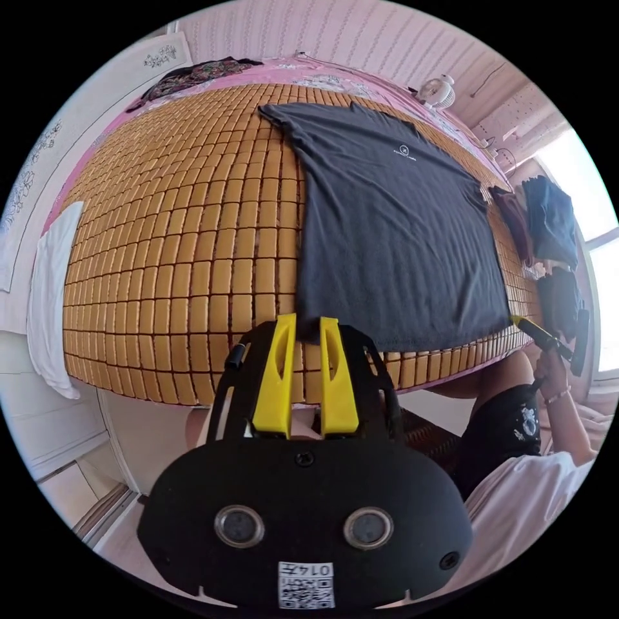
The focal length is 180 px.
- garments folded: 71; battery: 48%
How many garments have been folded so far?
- 71 garments have been folded so far.
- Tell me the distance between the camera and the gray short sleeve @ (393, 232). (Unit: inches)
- 9.7 inches
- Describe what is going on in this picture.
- A dark T-shirt is spread out on a bed covered with a tan tiled mat, in a room with pale pink walls. A black gripper with yellow fingers is at the shirt's bottom edge, and a person on the right is holding another yellow-tipped tool near the opposite corner. Other clothes lie around the edges of the bed and by the window.
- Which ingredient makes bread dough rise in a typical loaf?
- Yeast
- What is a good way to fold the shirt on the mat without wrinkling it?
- Hold both bottom corners, lift them together, and smooth the fabric flat after each fold.
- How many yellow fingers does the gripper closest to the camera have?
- The closest gripper has two yellow fingers.
